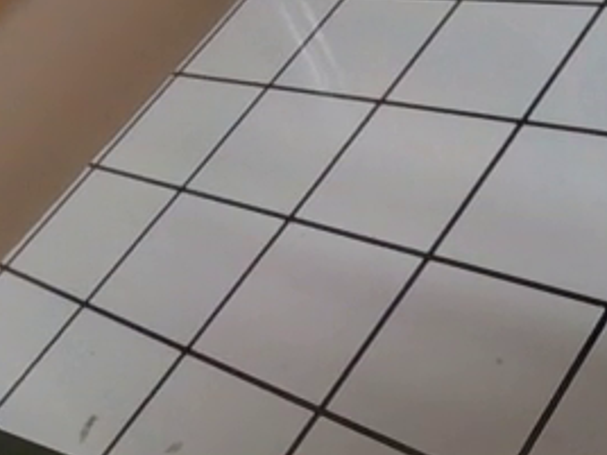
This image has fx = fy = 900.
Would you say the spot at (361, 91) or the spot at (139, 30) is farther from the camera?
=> I think the spot at (139, 30).
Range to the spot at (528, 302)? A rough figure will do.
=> The camera is 0.42 m from the spot at (528, 302).
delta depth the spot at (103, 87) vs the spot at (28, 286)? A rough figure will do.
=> By about 0.16 m.
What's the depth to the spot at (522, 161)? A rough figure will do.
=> 0.48 m.
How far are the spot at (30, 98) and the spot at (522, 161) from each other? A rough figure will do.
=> About 0.40 m apart.
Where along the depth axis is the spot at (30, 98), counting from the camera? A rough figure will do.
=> It's about 0.71 m away.
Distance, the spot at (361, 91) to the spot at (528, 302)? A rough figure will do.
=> Estimated: 0.22 m.
